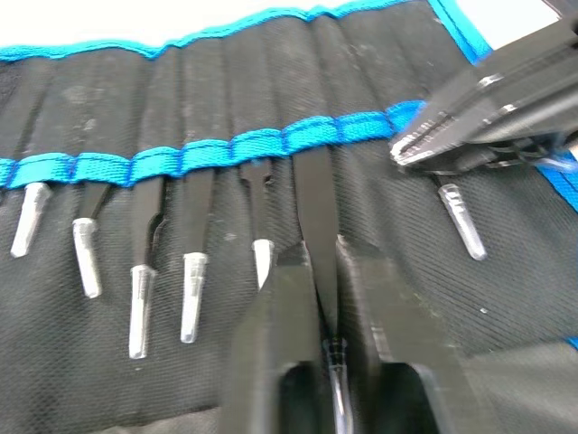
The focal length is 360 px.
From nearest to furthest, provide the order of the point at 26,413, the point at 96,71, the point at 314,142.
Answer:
the point at 26,413
the point at 314,142
the point at 96,71

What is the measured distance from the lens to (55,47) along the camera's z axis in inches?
6.46

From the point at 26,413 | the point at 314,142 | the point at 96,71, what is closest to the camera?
the point at 26,413

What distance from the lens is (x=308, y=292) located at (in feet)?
0.226

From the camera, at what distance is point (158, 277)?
108mm

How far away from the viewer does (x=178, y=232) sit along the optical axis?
0.114 metres

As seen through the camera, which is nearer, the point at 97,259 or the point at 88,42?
the point at 97,259

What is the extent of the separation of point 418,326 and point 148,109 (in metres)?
0.132

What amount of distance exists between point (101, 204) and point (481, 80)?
5.07 inches

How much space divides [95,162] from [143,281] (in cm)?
5.1

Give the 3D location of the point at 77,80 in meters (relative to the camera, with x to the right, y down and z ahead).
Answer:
(-0.096, -0.061, 0.159)

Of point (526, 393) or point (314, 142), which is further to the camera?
point (314, 142)

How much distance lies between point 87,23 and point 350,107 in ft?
0.459

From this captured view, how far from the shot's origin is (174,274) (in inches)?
4.21

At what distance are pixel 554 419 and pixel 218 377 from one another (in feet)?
0.275

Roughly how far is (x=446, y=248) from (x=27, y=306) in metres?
0.122

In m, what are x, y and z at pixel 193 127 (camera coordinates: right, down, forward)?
(-0.036, -0.033, 0.135)

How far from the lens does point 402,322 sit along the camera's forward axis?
62mm

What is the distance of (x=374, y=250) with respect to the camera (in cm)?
8.2

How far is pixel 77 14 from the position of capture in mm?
177

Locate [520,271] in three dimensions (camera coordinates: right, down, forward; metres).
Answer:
(0.067, 0.016, 0.102)

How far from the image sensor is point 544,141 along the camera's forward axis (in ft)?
0.329
